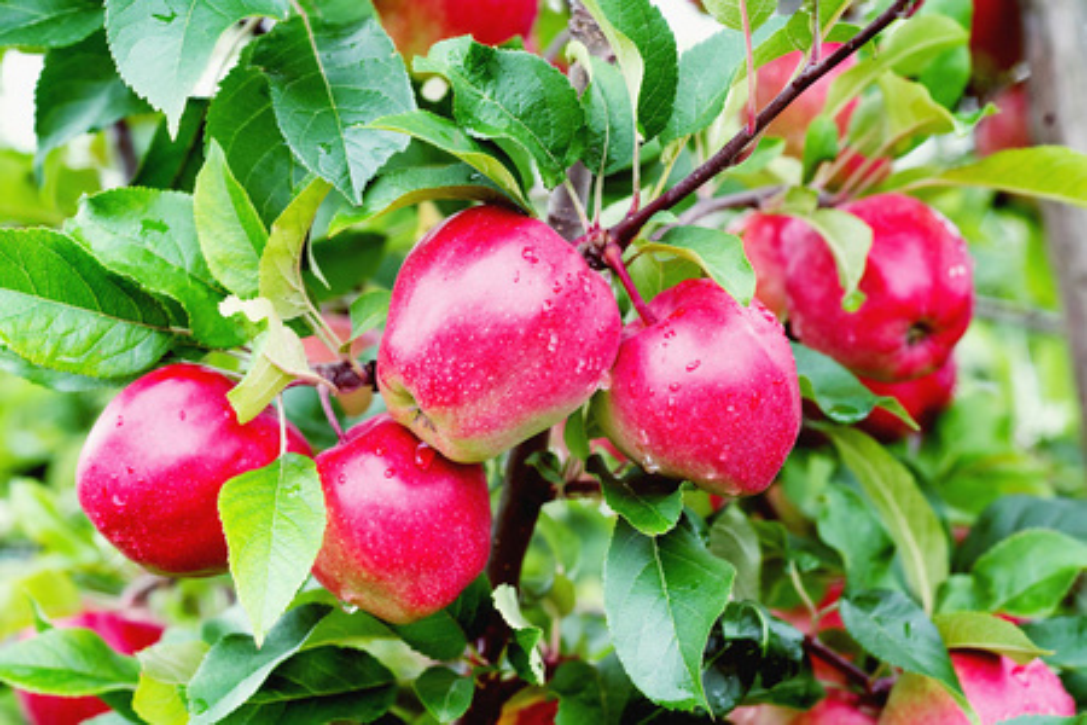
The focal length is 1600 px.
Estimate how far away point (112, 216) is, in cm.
54.1
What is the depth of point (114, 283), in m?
0.542
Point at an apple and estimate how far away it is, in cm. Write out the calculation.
Position in the image: (493, 334)
Edge pixels: (423, 438), (561, 238)
Span in pixels = √((561 - 423)² + (438 - 238)²) = 243 px
Physical span ≈ 7.6 cm
Distance from the camera = focal length × physical span / span in pixels = 1600 × 7.6 / 243 = 50.0 cm
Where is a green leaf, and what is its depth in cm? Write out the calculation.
Position in the image: (663, 610)
Edge pixels: (658, 537), (672, 706)
Span in pixels = √((672 - 658)² + (706 - 537)²) = 170 px
Physical span ≈ 5.5 cm
Distance from the camera = focal length × physical span / span in pixels = 1600 × 5.5 / 170 = 51.8 cm
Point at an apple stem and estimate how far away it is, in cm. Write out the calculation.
Position in the image: (626, 281)
Edge pixels: (607, 242), (650, 322)
Span in pixels = √((650 - 607)² + (322 - 242)²) = 91 px
Physical span ≈ 3.0 cm
Distance from the camera = focal length × physical span / span in pixels = 1600 × 3.0 / 91 = 52.7 cm
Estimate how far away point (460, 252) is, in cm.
50.5
